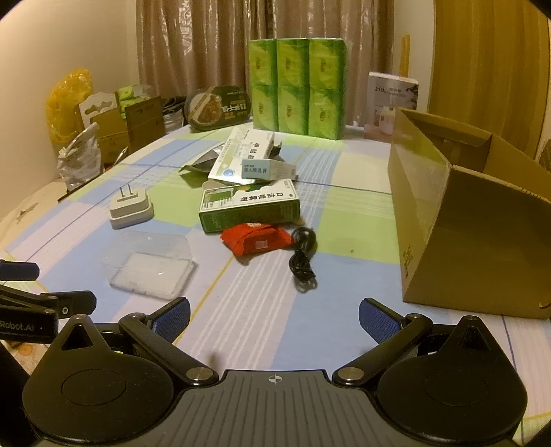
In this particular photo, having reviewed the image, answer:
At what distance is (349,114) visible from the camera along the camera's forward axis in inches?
55.26

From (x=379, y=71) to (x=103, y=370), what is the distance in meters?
1.670

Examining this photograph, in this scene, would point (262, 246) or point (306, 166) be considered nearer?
point (262, 246)

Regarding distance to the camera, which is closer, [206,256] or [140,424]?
[140,424]

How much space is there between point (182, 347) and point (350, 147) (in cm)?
54.2

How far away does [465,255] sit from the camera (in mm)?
161

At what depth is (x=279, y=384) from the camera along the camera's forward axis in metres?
0.054

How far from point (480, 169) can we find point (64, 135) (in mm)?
1885

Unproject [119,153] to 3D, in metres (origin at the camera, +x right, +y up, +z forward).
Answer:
(-0.801, 0.436, 1.103)

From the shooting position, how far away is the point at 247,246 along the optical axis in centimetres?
25.3

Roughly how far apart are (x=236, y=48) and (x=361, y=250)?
1.606m

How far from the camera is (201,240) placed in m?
0.283

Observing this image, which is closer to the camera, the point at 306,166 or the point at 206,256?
the point at 206,256

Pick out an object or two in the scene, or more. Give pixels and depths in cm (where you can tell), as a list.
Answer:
- white carton (391,103)
- round food tub (217,108): 66.4 cm
- open cardboard box (461,224): 14.9 cm
- green box (250,210): 28.4 cm
- white plug adapter (130,210): 30.3 cm
- clear plastic case (150,264)

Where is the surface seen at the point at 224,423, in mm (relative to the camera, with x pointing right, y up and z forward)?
(-10, -37, 41)

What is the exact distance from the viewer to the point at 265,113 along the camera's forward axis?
63.6 cm

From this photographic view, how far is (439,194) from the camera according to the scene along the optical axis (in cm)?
15.2

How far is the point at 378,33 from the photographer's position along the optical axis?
103.8 centimetres
